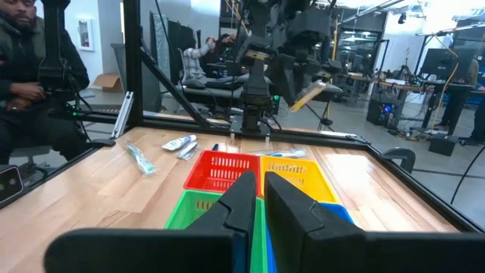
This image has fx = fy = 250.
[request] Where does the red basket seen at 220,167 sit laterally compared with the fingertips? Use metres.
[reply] Left: 0.054 metres.
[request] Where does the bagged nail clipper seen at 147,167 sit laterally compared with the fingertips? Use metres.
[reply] Left: 0.206 metres.
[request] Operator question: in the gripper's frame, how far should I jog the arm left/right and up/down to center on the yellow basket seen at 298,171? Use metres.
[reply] Right: 0.102 metres; down: 0.179 metres.
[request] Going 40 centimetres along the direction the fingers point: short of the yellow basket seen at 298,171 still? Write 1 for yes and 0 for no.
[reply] 0
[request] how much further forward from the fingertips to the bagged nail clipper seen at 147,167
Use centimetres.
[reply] 35.7 centimetres.
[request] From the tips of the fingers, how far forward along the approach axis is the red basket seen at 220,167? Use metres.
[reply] 0.343 metres.
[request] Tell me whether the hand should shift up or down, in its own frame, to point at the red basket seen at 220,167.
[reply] Down.
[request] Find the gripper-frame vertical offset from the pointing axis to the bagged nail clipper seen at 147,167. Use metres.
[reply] Down: 0.180 metres.
